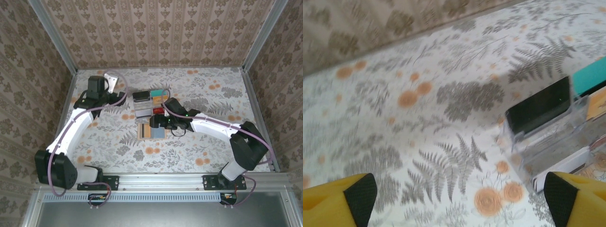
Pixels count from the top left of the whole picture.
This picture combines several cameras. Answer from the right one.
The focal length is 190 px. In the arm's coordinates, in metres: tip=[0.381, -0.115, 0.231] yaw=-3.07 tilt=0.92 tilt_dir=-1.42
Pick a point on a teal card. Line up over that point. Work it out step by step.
Teal card: pixel (591, 76)
Going straight down, the gripper lands at: (473, 197)
Offset right in the image ≈ 0.161 m
Offset up in the image ≈ 0.134 m
Image right, in the arm's axes = (cos(yaw), sin(yaw)) = (cos(-3.07), sin(-3.07)) = (-0.997, -0.072)
Image up, in the arm's axes = (-sin(yaw), cos(yaw)) = (0.072, -0.997)
Move = offset right × image right + offset up × image up = 0.161 × (-0.997, -0.072) + 0.134 × (0.072, -0.997) = (-0.151, -0.145) m
New position = tip + move = (0.381, -0.115) + (-0.151, -0.145) = (0.230, -0.260) m
Length of the move = √((-0.151)² + (-0.145)²) = 0.209 m
Already lined up (within 0.02 m)? 0.209 ≥ 0.02, so no
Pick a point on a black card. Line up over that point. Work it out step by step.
Black card: pixel (538, 111)
Going straight down, the gripper lands at: (473, 197)
Offset right in the image ≈ 0.087 m
Offset up in the image ≈ 0.091 m
Image right, in the arm's axes = (cos(yaw), sin(yaw)) = (cos(-3.07), sin(-3.07)) = (-0.997, -0.072)
Image up, in the arm's axes = (-sin(yaw), cos(yaw)) = (0.072, -0.997)
Move = offset right × image right + offset up × image up = 0.087 × (-0.997, -0.072) + 0.091 × (0.072, -0.997) = (-0.080, -0.097) m
New position = tip + move = (0.381, -0.115) + (-0.080, -0.097) = (0.301, -0.212) m
Length of the move = √((-0.080)² + (-0.097)²) = 0.126 m
Already lined up (within 0.02 m)? 0.126 ≥ 0.02, so no
